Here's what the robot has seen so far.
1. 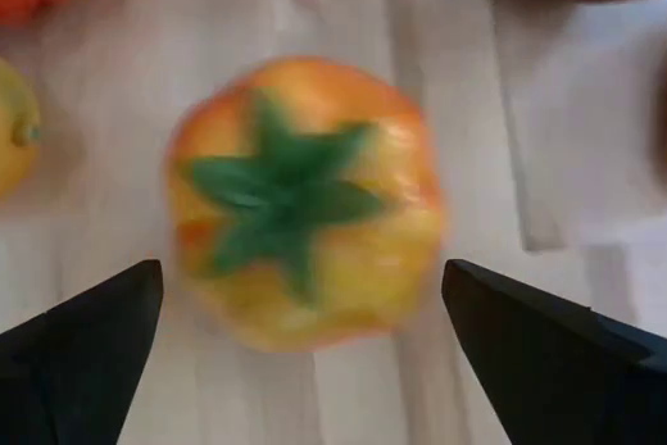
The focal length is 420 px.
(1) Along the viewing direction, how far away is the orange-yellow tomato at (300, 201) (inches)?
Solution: 3.6
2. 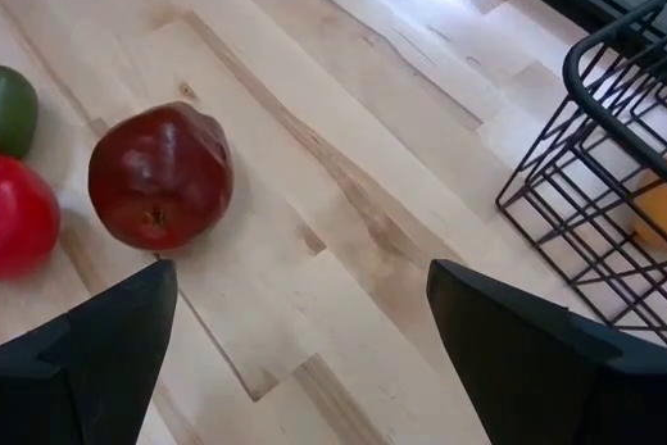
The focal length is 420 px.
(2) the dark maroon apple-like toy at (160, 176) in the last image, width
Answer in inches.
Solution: 3.0
